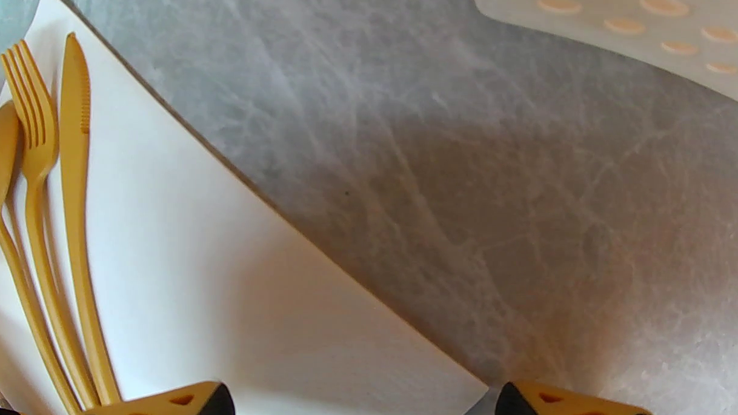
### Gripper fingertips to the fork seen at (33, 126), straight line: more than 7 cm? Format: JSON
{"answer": true}

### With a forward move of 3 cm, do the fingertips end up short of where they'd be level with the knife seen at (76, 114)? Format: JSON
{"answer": true}

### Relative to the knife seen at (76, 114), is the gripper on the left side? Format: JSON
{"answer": false}

